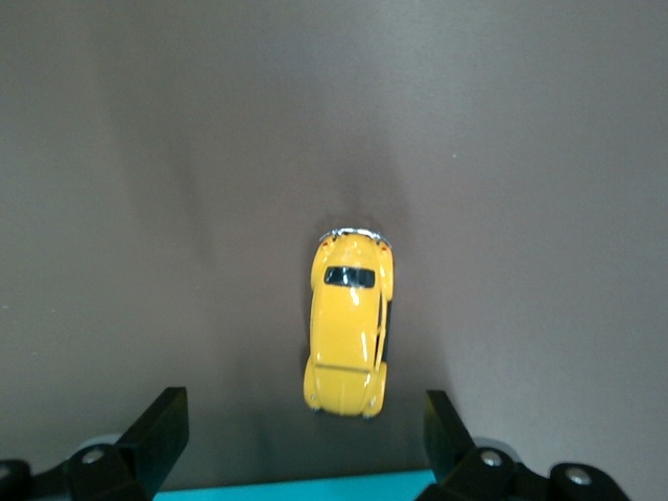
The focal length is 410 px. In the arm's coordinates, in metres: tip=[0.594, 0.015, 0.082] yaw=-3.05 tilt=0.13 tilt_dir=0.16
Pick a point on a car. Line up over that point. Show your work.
Car: pixel (351, 325)
Where the gripper would land: (327, 354)
Error right in the picture ≈ 0.013 m
Error up in the picture ≈ 0.016 m
Picture right, in the arm's axes = (cos(yaw), sin(yaw)) = (cos(-3.05), sin(-3.05)) = (-0.996, -0.091)
Picture up, in the arm's axes = (-sin(yaw), cos(yaw)) = (0.091, -0.996)
Move = error right × picture right + error up × picture up = 0.013 × (-0.996, -0.091) + 0.016 × (0.091, -0.996) = (-0.011, -0.017) m
Target = tip + move = (0.594, 0.015) + (-0.011, -0.017) = (0.583, -0.002) m
Length of the move = √((-0.011)² + (-0.017)²) = 0.02025 m
Lined up to begin with (within 0.02 m)? 0.02025 ≥ 0.02, so no
